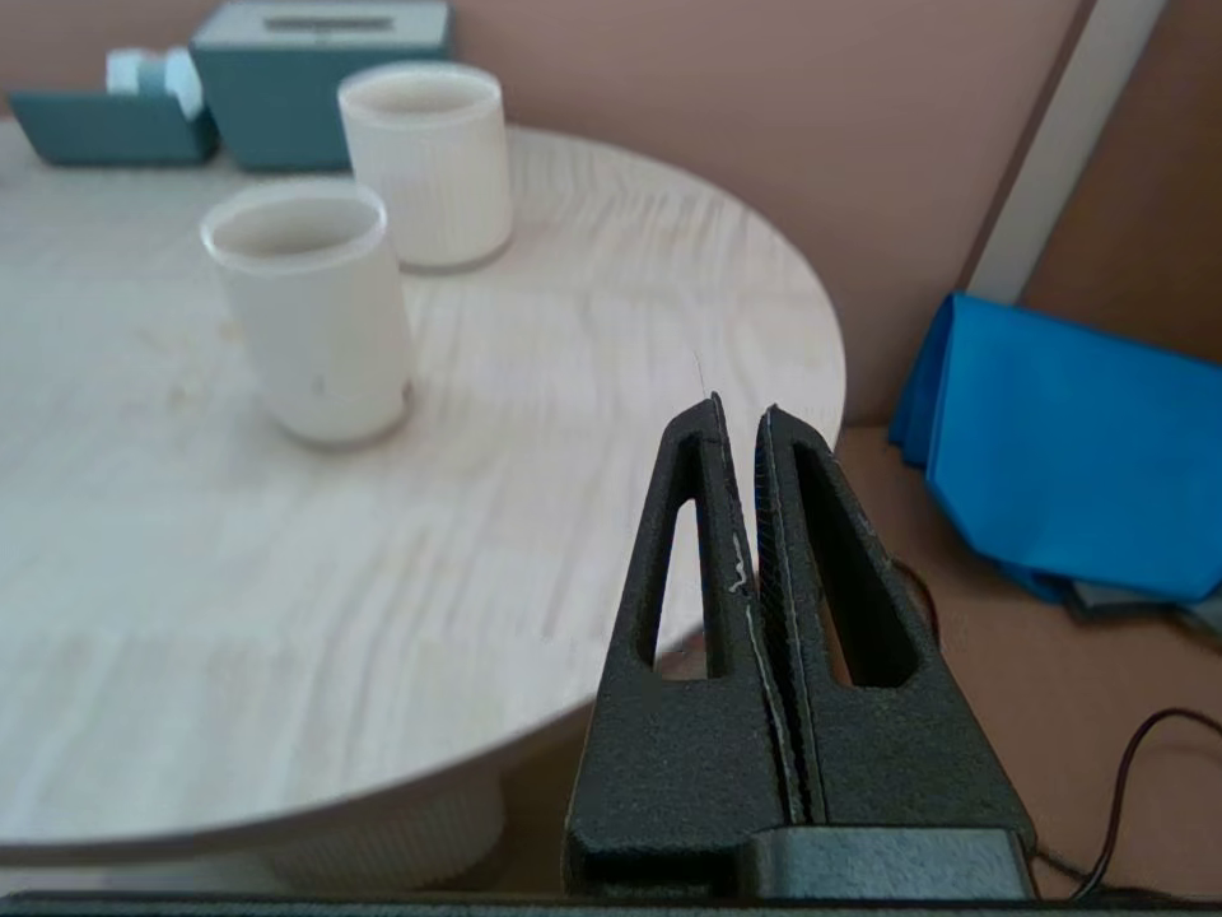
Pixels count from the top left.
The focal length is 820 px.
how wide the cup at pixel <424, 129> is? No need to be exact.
The cup at pixel <424, 129>: about 9 centimetres.
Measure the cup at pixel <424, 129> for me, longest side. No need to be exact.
Approximately 13 centimetres.
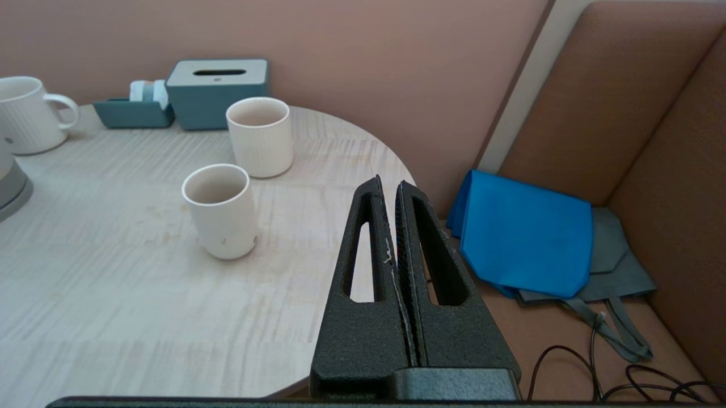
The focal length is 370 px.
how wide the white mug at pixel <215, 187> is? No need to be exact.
The white mug at pixel <215, 187>: about 7 centimetres.
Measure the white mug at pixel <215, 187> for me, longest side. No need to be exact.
Approximately 12 centimetres.
